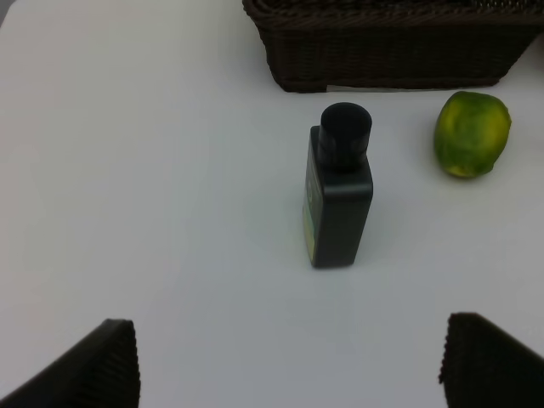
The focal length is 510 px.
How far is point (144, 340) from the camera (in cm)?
37.5
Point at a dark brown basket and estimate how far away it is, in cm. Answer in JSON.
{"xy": [409, 44], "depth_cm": 47.4}
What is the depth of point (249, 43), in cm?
58.1
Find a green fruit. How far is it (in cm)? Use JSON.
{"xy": [473, 125], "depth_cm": 43.5}
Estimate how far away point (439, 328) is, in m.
0.384
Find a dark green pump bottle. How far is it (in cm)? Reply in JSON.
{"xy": [338, 178], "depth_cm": 33.5}
